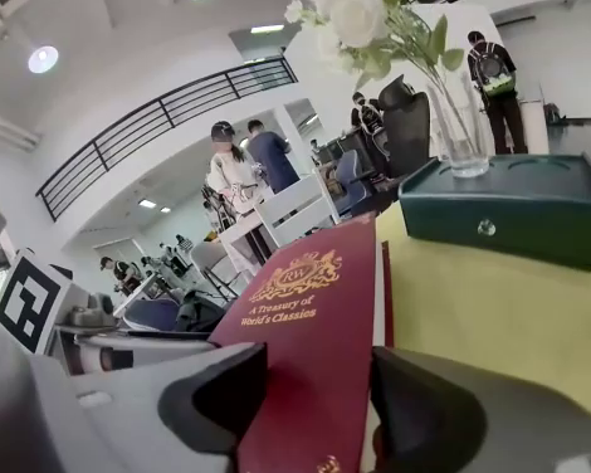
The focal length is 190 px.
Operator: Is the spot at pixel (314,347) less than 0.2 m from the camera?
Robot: Yes.
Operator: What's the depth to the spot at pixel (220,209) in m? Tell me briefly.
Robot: Around 2.8 m.
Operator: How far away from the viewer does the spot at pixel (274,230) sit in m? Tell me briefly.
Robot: Approximately 0.9 m.
